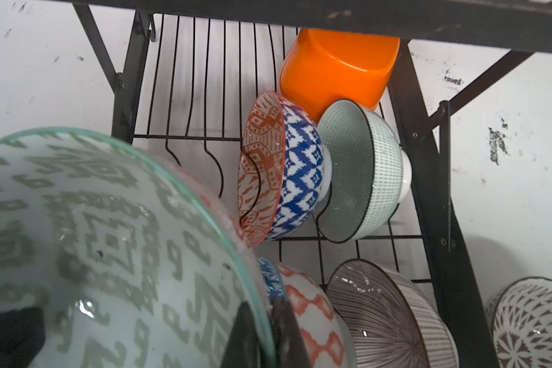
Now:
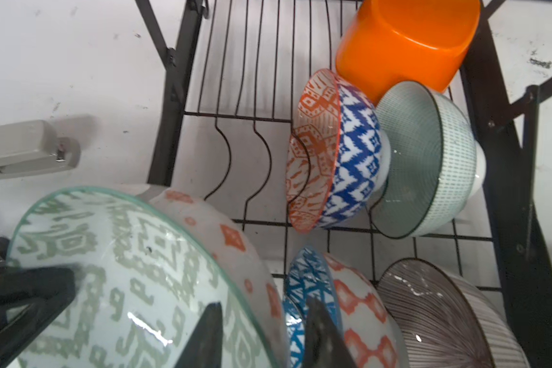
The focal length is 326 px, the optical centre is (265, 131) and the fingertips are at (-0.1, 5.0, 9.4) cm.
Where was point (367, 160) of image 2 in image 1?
[311, 172]
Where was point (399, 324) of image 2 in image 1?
[347, 322]
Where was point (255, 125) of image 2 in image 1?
[206, 145]
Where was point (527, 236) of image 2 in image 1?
[448, 230]
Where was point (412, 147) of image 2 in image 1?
[350, 158]
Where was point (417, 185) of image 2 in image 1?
[356, 192]
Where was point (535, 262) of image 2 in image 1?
[455, 252]
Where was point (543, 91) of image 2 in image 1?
[451, 106]
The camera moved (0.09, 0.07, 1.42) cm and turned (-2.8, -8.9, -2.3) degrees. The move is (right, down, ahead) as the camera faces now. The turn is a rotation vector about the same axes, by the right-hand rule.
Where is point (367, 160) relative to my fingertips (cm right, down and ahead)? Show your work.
Same point in image 1: (311, 172)
Lens distortion: small
With the camera's turn undone = (311, 172) rotated by (2.8, 8.9, 2.3) degrees = (362, 160)
Parallax in x = 362 - 367 = -5 px, too small to triangulate
Depth by eye ≈ 20.4 cm
Right of the camera = (x - centre x) · depth / focal length = (367 - 265) · 20.4 / 326 = 6.4 cm
Down from the camera = (y - centre y) · depth / focal length = (160 - 131) · 20.4 / 326 = 1.8 cm
Offset = (right, down, depth) - fingertips = (6.4, 1.8, 20.4) - (-0.1, 5.0, 9.4) = (6.5, -3.2, 11.0) cm
Is that point where the fingertips would close? no
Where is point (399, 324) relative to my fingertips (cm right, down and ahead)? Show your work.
Same point in image 1: (347, 322)
Lens distortion: small
With the camera's turn undone = (347, 322) rotated by (2.8, 8.9, 2.3) degrees = (393, 314)
Parallax in y = 314 - 324 = -10 px
Pixels from centre = 314 - 131 = 183 px
Depth = (focal length · move down - pixels from centre · move ahead) / parallax = (326 · 0.07 - 183 · 1.42) / (-10) = (22.82 - 259.86) / (-10) = -237.04 / (-10) = 23.7 cm
Right of the camera ≈ 9.8 cm
Down from the camera ≈ 13.2 cm
Offset = (right, down, depth) - fingertips = (9.8, 13.2, 23.7) - (-0.1, 5.0, 9.4) = (9.9, 8.2, 14.3) cm
Is that point where the fingertips would close? no
